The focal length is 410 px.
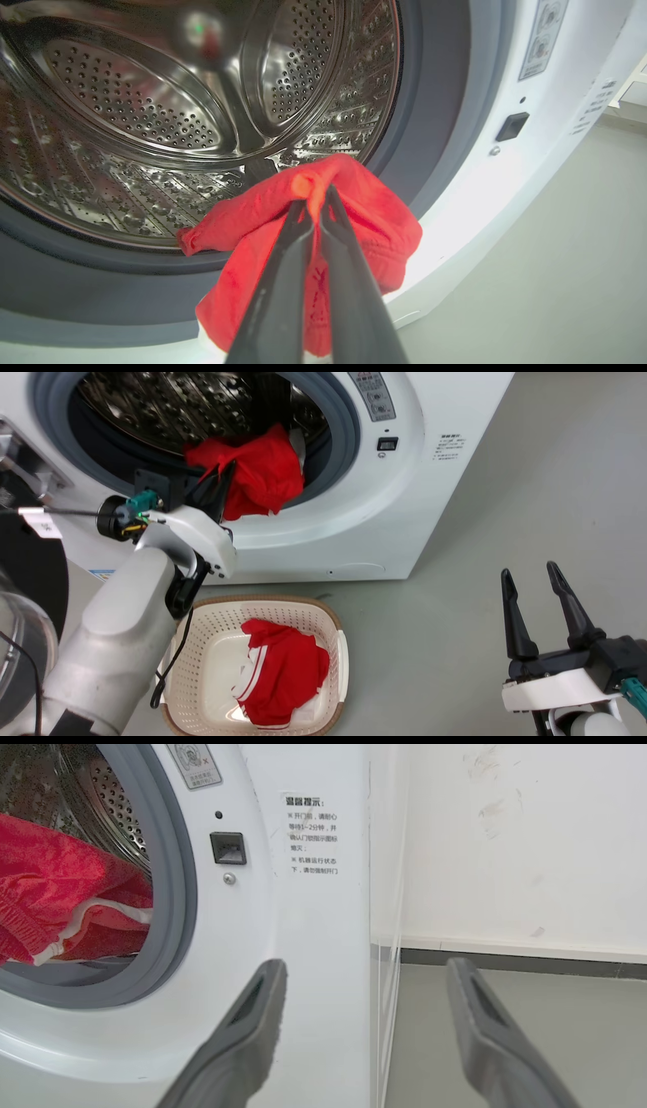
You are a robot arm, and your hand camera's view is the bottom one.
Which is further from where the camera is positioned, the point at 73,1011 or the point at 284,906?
the point at 73,1011

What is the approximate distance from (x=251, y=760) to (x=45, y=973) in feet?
1.122

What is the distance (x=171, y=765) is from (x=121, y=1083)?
0.328 meters

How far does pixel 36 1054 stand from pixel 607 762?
93.9cm

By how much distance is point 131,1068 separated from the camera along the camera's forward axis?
42.8 centimetres

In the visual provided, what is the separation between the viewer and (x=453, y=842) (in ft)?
2.684

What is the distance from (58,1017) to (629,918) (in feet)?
3.207

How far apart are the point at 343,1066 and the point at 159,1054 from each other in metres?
0.197

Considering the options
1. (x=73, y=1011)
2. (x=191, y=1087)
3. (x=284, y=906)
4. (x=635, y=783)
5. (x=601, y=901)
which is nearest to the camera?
(x=191, y=1087)

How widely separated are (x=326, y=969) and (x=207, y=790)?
0.469 ft

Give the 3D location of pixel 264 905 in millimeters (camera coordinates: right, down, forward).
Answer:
(-42, -14, 298)

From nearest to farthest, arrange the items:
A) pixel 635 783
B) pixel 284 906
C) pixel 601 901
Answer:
pixel 284 906, pixel 635 783, pixel 601 901

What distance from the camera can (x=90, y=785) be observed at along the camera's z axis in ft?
2.302

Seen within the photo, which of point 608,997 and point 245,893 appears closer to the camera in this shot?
point 245,893

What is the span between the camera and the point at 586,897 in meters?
0.786

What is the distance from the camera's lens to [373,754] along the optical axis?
23.6 cm

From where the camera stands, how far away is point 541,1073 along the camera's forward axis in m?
0.071

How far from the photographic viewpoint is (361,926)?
27.1 cm

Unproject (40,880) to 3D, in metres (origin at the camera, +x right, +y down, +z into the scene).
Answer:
(-0.205, -0.033, 0.311)

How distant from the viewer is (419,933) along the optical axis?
3.088 ft

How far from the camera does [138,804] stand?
0.933 ft

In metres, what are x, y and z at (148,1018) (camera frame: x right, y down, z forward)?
(-0.168, 0.090, 0.400)
